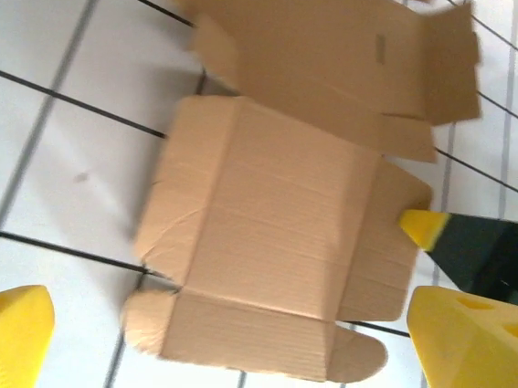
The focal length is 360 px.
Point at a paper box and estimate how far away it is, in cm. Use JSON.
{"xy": [273, 214], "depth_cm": 28.9}
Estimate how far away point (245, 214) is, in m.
0.28
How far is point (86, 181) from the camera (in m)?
0.25
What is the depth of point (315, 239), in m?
0.30
